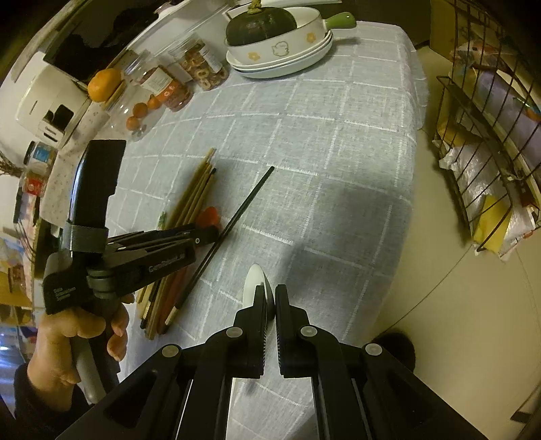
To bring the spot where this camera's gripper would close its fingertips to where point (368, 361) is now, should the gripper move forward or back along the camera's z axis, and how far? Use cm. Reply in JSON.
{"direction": "back", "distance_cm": 7.1}

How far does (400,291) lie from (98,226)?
1.527 feet

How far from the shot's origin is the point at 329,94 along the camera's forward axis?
0.20 meters

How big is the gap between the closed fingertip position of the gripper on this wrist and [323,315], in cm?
6.6

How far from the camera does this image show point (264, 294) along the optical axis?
11.0 cm

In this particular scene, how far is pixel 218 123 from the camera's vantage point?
10.38 inches

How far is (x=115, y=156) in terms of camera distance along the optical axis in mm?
96

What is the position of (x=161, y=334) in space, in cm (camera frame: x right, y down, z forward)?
(-15.0, 13.2, 23.3)

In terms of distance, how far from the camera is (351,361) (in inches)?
2.53

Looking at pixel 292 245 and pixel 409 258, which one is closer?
pixel 292 245

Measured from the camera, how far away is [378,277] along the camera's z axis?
158 millimetres

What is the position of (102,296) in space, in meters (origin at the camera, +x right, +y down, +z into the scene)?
(-0.102, 0.035, 0.091)

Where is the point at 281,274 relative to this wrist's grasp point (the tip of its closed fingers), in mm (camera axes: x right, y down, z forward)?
(8, -3, 61)

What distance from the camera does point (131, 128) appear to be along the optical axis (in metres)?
0.34

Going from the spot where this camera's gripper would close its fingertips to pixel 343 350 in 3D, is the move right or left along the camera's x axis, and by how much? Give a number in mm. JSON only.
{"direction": "right", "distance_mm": 27}

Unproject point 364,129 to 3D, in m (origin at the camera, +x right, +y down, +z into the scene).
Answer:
(0.097, -0.113, 0.182)

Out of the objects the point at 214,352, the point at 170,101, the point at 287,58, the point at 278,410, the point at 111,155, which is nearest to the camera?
the point at 214,352

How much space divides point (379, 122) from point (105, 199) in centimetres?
25.2

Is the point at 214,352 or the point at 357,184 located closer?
the point at 214,352

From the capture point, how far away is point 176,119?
0.31 metres

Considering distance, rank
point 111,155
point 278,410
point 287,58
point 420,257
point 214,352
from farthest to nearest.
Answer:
1. point 420,257
2. point 287,58
3. point 278,410
4. point 111,155
5. point 214,352

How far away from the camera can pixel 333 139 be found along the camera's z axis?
7.61 inches

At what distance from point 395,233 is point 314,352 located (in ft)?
0.45

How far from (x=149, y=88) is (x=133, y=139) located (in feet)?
0.55

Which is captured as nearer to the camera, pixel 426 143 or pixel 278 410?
pixel 278 410

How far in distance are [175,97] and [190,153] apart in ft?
0.49

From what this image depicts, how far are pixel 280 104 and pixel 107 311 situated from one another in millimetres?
290
